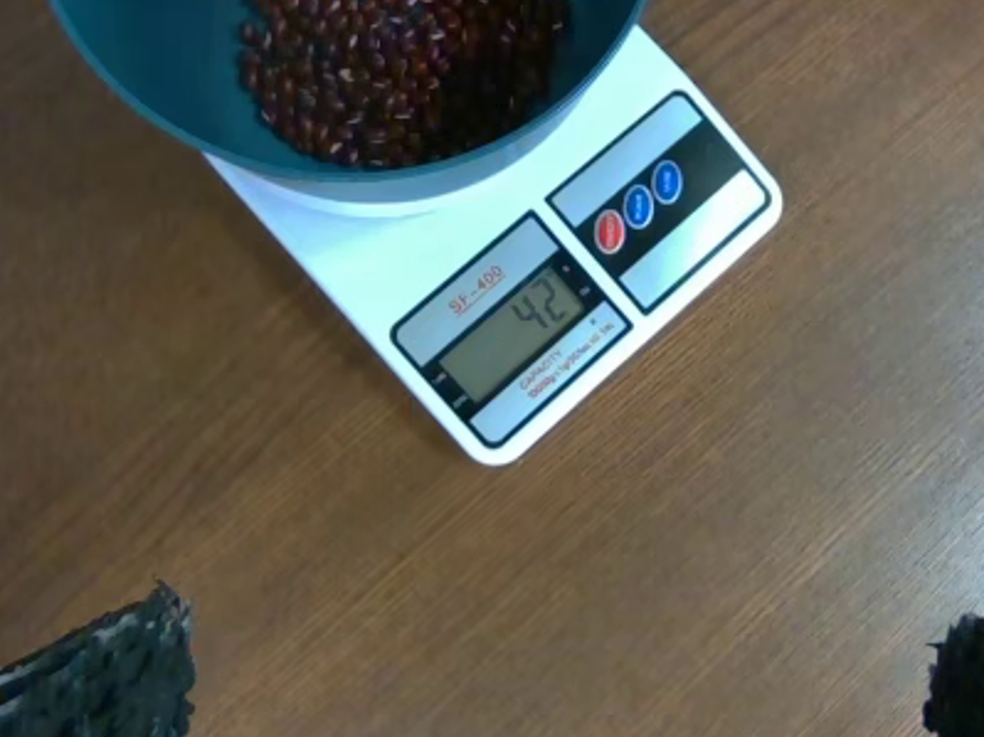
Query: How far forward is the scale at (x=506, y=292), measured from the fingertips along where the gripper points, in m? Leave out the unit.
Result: 0.198
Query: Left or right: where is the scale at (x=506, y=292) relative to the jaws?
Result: left
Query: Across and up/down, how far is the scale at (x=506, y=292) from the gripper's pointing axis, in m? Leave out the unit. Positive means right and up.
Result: (-0.024, -0.028)
